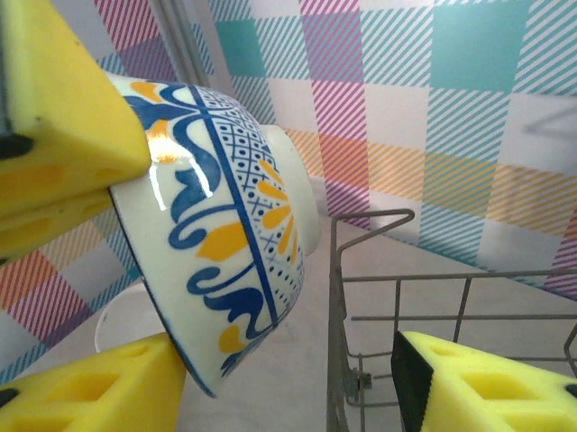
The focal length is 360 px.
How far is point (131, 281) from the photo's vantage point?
2.274ft

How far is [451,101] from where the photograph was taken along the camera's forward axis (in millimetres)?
416

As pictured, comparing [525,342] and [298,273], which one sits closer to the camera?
[298,273]

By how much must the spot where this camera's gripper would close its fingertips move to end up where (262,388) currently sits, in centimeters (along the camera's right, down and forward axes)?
(-2.8, 17.8, 34.6)

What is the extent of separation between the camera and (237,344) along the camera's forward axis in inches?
3.71

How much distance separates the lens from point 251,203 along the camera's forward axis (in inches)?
3.52

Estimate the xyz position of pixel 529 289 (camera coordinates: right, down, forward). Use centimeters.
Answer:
(33.0, 9.7, 47.1)

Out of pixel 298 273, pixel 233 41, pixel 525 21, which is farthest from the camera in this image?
pixel 233 41

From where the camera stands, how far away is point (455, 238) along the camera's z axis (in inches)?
20.85

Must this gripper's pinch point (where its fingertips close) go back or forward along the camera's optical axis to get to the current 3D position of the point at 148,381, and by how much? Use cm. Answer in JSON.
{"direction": "back", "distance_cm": 2.2}

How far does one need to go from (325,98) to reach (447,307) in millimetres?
341

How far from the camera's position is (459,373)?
0.068 metres

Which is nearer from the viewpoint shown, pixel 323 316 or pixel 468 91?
pixel 468 91

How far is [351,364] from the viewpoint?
0.443m

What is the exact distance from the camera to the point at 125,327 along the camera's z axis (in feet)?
1.591

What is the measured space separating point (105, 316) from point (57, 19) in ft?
1.595

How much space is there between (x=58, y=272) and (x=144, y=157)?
0.614 m

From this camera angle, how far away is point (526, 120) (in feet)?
1.244

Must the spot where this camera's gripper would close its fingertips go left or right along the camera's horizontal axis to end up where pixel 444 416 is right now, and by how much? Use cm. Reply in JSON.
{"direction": "right", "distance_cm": 2.8}

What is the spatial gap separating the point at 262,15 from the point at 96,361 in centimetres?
53.8

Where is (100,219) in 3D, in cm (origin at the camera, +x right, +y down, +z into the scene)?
(-31.8, 0.3, 60.9)

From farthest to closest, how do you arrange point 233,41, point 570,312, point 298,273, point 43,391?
point 233,41 > point 570,312 > point 298,273 > point 43,391

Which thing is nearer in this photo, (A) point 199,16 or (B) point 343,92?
(B) point 343,92

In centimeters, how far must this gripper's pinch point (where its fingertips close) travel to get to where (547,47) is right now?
39.7

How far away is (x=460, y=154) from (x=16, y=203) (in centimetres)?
48.2

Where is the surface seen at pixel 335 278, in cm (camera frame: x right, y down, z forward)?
(3.5, 4.2, 24.2)

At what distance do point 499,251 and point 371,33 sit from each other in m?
0.343
